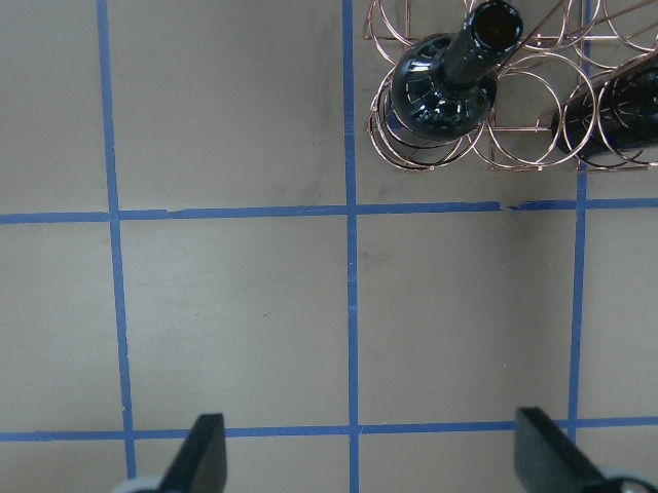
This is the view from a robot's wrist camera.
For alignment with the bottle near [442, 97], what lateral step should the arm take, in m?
right 0.06 m
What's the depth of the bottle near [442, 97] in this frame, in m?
about 0.30 m
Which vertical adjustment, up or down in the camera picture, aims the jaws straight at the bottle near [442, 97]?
up
